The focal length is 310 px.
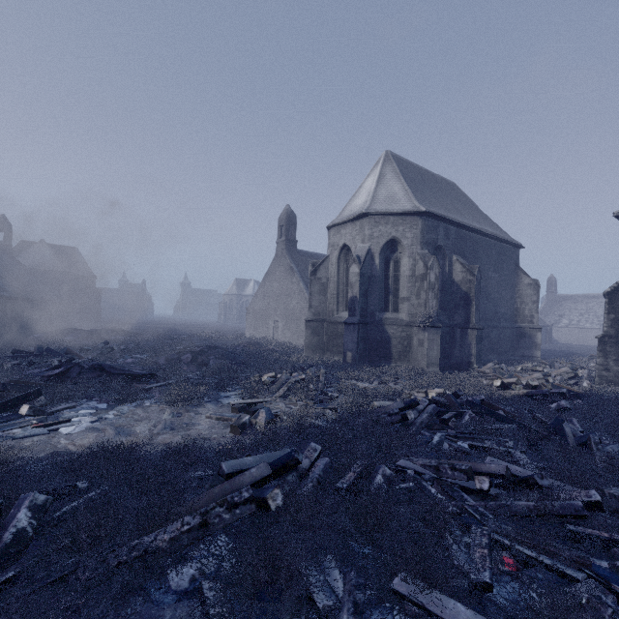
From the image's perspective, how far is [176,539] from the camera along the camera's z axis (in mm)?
2955

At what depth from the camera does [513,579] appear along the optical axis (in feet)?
9.49

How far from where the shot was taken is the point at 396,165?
1703 cm

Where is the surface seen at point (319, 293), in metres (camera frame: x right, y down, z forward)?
(0.56, -0.88, 17.03)

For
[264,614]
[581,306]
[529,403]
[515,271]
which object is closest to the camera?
[264,614]

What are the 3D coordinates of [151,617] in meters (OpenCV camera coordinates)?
(-1.25, 2.43, 2.44)

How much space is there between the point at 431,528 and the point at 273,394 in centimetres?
596

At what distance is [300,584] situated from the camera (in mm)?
2506

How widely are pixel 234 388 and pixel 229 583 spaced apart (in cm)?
781

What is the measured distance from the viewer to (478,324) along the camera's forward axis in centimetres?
1518

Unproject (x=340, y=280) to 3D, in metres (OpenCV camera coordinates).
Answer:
(1.70, -1.59, 16.70)

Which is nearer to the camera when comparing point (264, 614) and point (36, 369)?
point (264, 614)

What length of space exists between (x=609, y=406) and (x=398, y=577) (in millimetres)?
10064

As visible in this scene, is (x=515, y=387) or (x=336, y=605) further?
(x=515, y=387)

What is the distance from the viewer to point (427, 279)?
44.8 feet

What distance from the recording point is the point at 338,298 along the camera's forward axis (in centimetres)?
1669

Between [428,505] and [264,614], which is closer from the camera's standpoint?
[264,614]

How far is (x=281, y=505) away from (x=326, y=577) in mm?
792

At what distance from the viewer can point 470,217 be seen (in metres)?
18.4

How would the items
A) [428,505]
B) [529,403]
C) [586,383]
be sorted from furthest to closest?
[586,383] → [529,403] → [428,505]

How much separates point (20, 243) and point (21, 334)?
37919mm

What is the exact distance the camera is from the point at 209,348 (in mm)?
16344

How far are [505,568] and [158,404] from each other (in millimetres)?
7485
